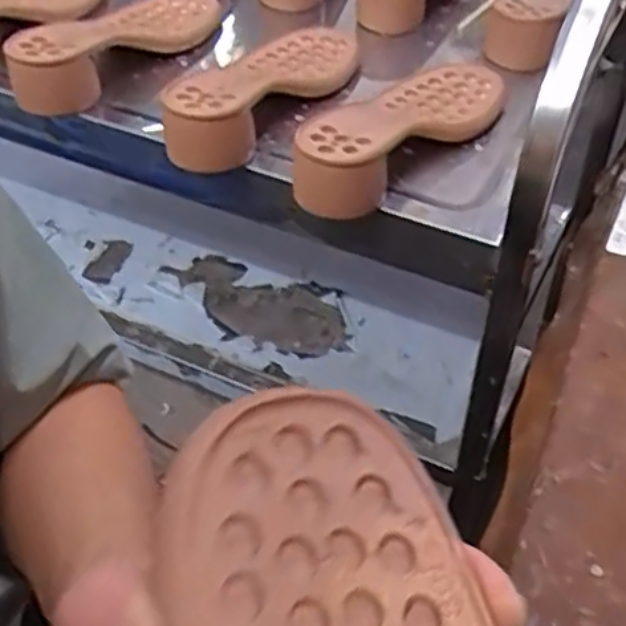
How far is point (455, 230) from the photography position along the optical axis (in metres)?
0.560

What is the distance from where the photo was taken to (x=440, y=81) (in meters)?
0.692

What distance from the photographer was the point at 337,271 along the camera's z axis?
3.059 feet

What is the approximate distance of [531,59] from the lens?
71.3cm

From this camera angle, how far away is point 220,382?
33.20 inches

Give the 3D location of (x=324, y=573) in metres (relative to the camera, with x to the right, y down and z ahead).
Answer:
(0.003, 0.069, 0.211)

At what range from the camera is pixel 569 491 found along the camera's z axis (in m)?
0.454

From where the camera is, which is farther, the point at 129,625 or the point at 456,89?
the point at 456,89

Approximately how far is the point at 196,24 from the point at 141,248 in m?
0.302

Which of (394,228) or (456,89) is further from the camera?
(456,89)

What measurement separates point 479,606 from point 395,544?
0.028 meters

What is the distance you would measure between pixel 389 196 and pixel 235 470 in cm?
41.2

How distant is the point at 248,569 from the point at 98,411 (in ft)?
0.787

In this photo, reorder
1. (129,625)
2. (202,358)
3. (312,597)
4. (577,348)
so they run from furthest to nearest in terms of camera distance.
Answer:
(202,358)
(577,348)
(312,597)
(129,625)

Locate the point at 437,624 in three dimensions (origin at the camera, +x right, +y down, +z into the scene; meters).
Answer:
(0.033, 0.084, 0.213)

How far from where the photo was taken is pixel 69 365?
400 mm

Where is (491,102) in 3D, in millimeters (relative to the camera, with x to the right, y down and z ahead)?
(152, -179, 672)

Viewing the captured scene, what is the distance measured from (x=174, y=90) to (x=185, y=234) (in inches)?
16.54

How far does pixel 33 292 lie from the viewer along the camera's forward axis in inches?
15.17

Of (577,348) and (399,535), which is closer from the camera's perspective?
(399,535)

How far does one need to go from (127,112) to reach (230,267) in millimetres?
302

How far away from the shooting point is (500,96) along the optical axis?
68.6 centimetres

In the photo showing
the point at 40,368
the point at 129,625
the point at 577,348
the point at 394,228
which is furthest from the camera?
the point at 394,228
